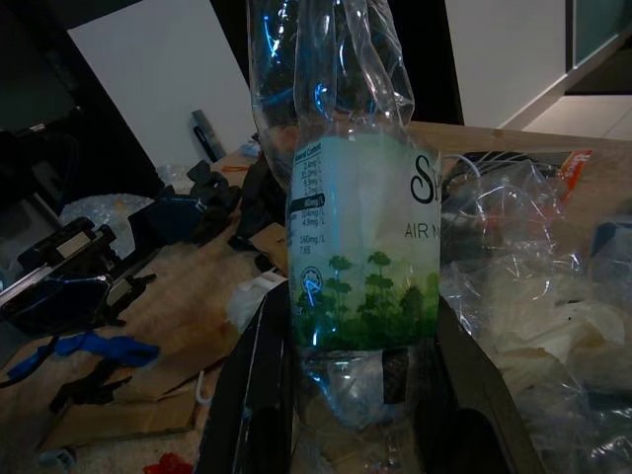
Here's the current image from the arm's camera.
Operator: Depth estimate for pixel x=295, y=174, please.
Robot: The z-distance from the camera to pixel x=295, y=174 is 7.3 cm.
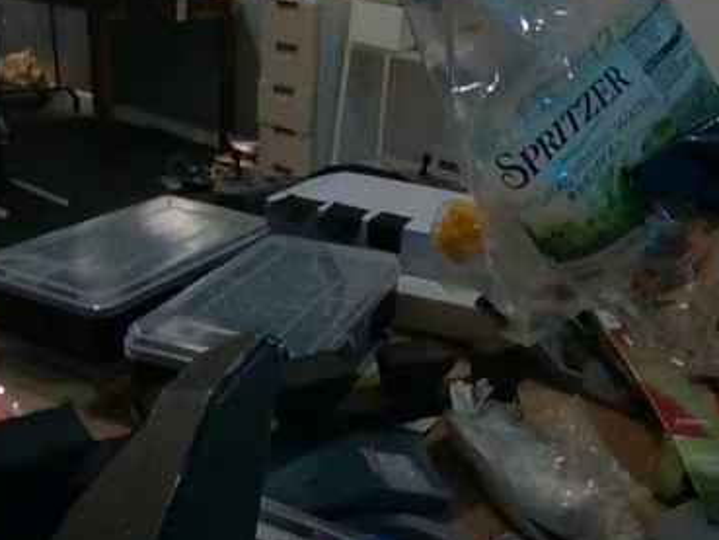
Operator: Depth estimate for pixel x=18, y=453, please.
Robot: The z-distance from the camera to pixel x=18, y=453 is 27.6 cm.
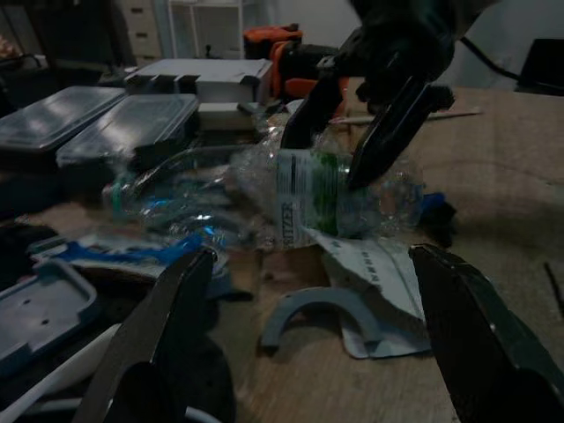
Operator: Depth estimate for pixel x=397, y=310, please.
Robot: The z-distance from the camera to pixel x=397, y=310 is 20.9 cm.
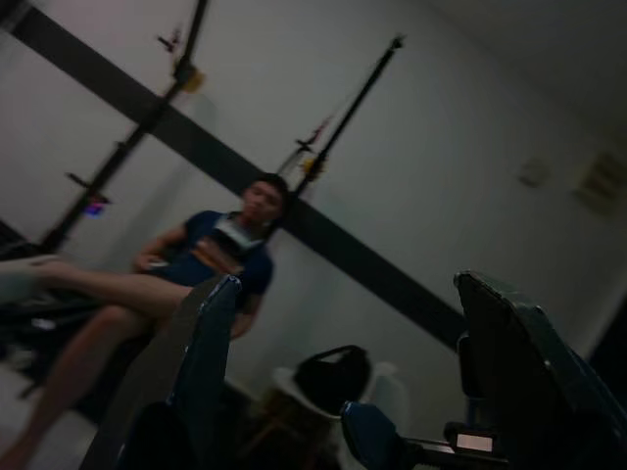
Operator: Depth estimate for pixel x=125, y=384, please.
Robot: The z-distance from the camera to pixel x=125, y=384 is 6.8 cm.
